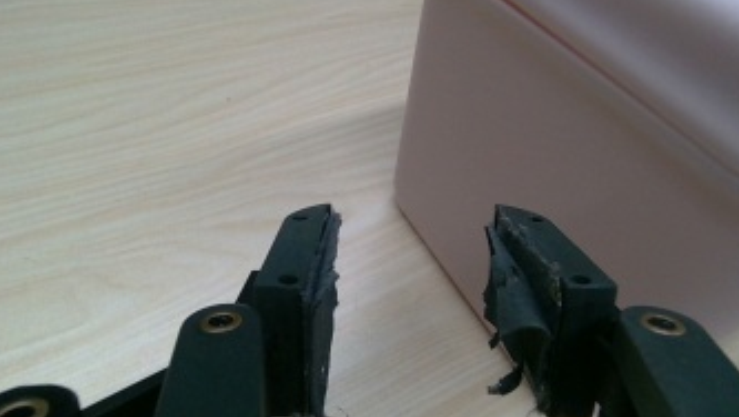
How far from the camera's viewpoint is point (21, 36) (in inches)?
12.97

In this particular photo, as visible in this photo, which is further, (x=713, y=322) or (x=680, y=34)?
(x=713, y=322)

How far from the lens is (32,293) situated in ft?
0.666

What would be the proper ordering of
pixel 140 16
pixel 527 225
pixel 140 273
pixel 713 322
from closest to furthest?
pixel 527 225 → pixel 713 322 → pixel 140 273 → pixel 140 16

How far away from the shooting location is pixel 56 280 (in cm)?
20.8

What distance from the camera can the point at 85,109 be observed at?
28.5 centimetres

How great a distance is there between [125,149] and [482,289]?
20.4 cm

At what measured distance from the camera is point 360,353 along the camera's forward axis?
19.9 cm

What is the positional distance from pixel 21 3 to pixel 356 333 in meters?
0.357

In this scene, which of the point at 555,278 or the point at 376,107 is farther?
the point at 376,107

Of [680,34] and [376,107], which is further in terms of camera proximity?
[376,107]

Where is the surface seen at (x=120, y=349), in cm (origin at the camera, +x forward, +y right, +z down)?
(19.0, -9.9, 5.6)

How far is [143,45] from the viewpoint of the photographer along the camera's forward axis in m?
0.336

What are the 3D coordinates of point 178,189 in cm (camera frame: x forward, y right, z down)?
(25.0, -9.9, -1.0)

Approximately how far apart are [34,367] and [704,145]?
0.228m

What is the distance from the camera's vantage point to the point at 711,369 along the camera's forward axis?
0.060m

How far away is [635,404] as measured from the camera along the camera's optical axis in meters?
0.063

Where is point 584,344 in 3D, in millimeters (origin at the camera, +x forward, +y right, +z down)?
(77, 35, 22)

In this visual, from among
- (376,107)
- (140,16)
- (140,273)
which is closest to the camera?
(140,273)

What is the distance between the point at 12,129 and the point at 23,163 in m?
0.031

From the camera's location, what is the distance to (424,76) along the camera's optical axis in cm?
19.3

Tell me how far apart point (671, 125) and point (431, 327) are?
131 mm

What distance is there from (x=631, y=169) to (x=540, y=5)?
49 mm
